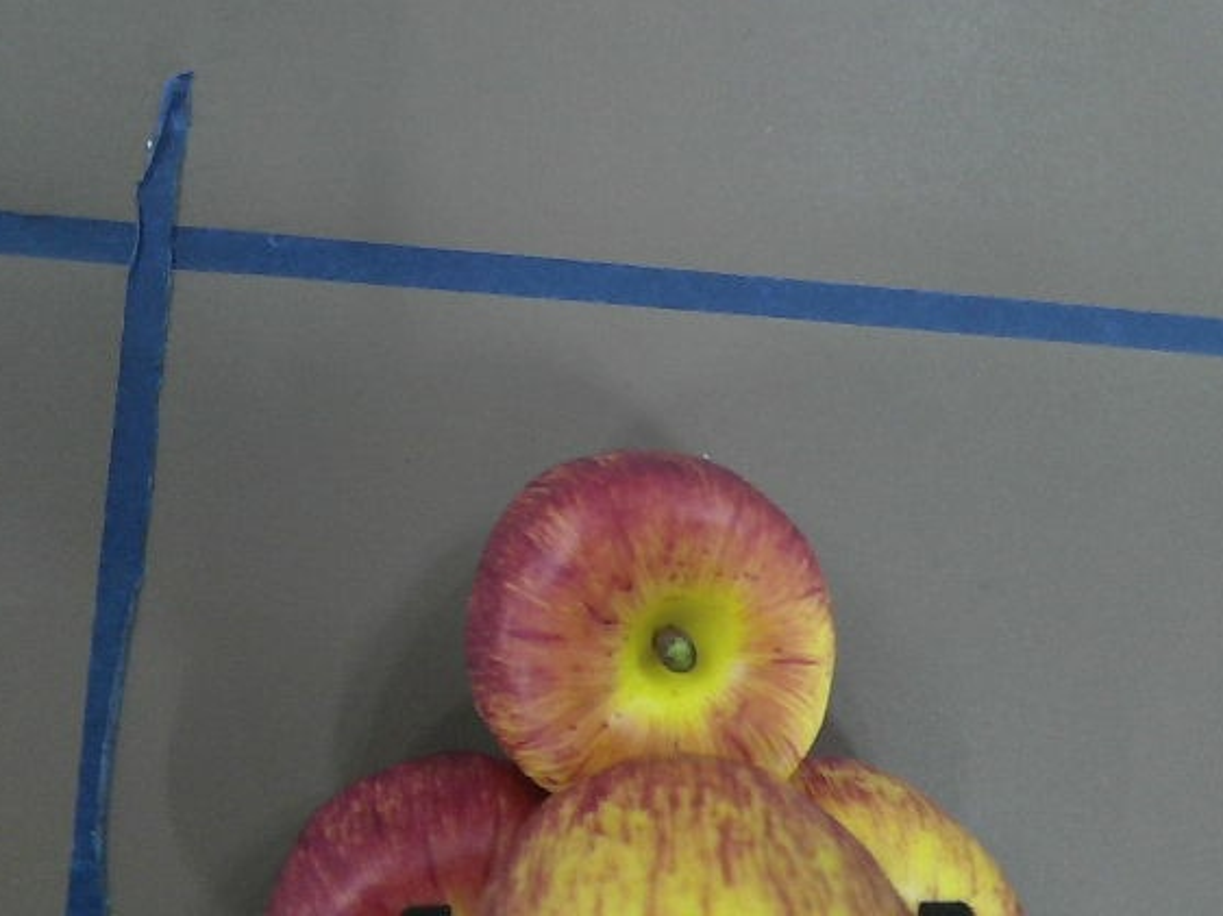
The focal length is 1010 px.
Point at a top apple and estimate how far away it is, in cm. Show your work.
Pixel: (651, 616)
Edge pixels: (467, 626), (830, 608)
Apparent size = sqrt((830 - 467)^2 + (626 - 608)^2) = 363 px
True size ≈ 6.4 cm
Distance from the camera = focal length * true size / apparent size = 1010 * 6.4 / 363 = 17.8 cm
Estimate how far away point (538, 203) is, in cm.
23.2
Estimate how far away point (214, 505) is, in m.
0.221
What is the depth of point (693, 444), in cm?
23.3
